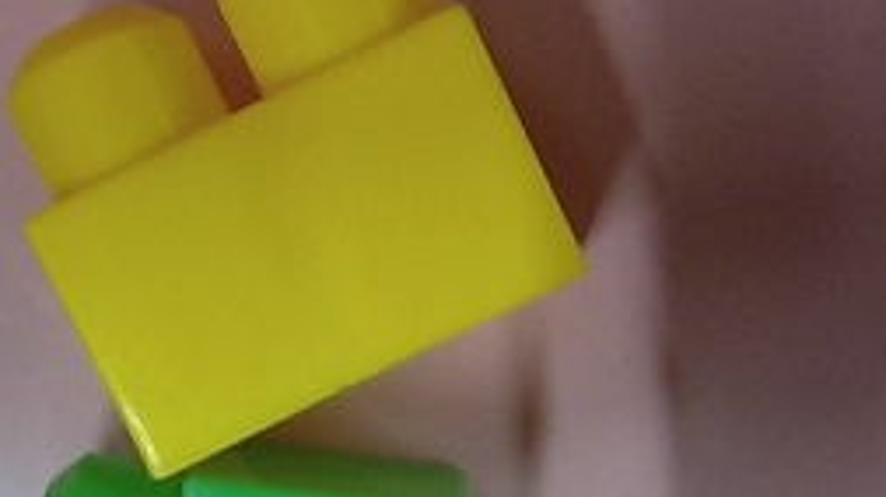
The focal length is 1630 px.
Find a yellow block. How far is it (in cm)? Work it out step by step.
Pixel: (260, 257)
Endpoints: (50, 282), (491, 68)
Apparent span = sqrt((491 - 50)**2 + (282 - 68)**2) = 490 px
Actual span ~ 6.1 cm
Distance = focal length * actual span / apparent span = 1630 * 6.1 / 490 = 20.3 cm
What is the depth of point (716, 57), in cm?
22.8
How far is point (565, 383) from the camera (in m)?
0.238
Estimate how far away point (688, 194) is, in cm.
23.2
